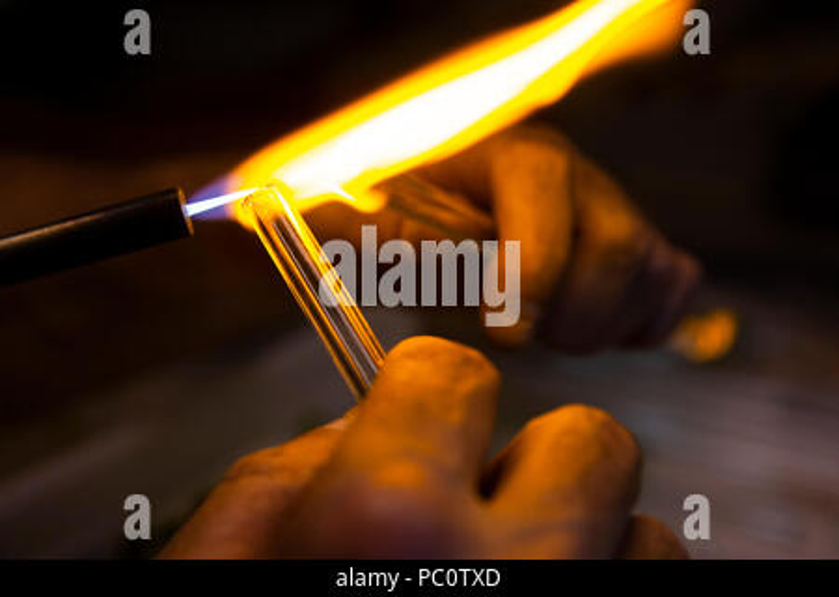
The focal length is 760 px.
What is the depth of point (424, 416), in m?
0.134
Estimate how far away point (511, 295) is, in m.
0.225
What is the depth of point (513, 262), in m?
0.221
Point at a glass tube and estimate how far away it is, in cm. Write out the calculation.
Position in the image: (317, 288)
Edge pixels: (260, 189), (371, 383)
Apparent size = √((371 - 260)² + (383 - 189)²) = 224 px
True size ≈ 4.6 cm
Distance = focal length · true size / apparent size = 760 · 4.6 / 224 = 15.6 cm
